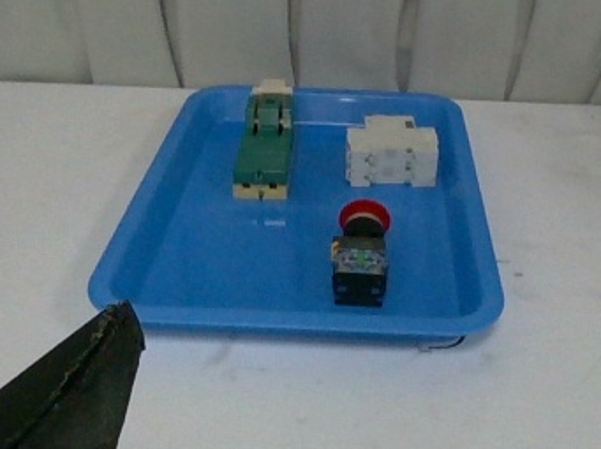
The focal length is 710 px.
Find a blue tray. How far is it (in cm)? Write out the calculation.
Position in the image: (203, 259)
Edge pixels: (131, 203), (485, 220)
Size in the image = sqrt((485 - 131)**2 + (220 - 203)**2) = 354 px
True size ~ 26.0 cm
Depth = focal length * true size / size in the image = 710 * 26.0 / 354 = 52.1 cm
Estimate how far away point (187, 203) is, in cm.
57.4
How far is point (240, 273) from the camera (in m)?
0.501
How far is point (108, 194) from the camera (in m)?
0.583
